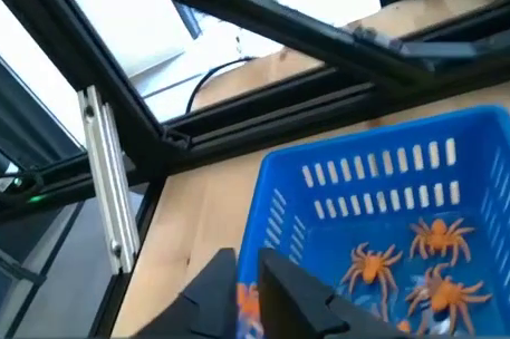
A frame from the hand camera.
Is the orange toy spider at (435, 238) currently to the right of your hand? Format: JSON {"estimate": true}
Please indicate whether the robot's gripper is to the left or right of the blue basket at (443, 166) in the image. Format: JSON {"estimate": "left"}
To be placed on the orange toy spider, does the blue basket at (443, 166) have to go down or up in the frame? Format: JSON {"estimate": "down"}
